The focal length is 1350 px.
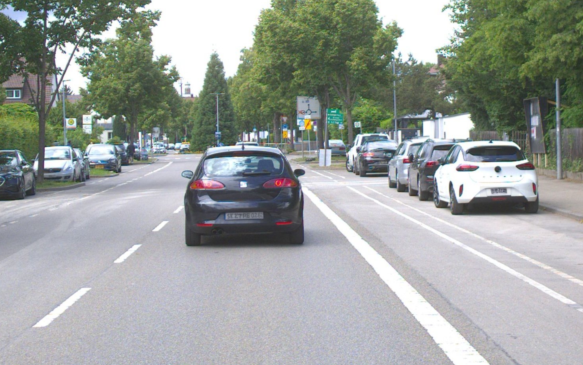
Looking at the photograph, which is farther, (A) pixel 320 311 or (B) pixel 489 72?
(B) pixel 489 72

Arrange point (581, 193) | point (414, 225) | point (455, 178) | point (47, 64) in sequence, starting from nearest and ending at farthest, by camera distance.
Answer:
point (414, 225) < point (455, 178) < point (581, 193) < point (47, 64)

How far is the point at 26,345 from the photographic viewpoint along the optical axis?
1035 cm

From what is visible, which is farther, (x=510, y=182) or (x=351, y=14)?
(x=351, y=14)

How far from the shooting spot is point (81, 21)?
5068cm

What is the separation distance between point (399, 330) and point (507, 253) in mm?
7456

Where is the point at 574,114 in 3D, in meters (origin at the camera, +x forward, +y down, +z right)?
(37.20, -1.86, 7.77)

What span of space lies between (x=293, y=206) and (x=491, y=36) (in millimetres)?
25641

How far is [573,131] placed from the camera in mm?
38311

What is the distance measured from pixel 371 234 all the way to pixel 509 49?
68.2ft

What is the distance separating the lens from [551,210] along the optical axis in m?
27.7

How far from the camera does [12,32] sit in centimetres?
4692

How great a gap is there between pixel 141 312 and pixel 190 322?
879 mm

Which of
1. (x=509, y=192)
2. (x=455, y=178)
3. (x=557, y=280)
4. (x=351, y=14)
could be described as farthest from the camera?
(x=351, y=14)

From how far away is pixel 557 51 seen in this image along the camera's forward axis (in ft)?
116

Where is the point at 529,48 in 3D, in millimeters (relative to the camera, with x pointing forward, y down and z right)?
(39416, -3873, 6937)

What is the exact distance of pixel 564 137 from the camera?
3999cm

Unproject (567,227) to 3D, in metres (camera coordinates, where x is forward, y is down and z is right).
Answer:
(23.02, 0.76, 4.69)

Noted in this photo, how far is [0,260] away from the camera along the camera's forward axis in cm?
1825

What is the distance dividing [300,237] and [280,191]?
2376 mm

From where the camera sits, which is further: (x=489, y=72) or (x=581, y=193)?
(x=489, y=72)

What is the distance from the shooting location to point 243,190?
18.6m

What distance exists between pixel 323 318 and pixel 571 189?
22.7 meters
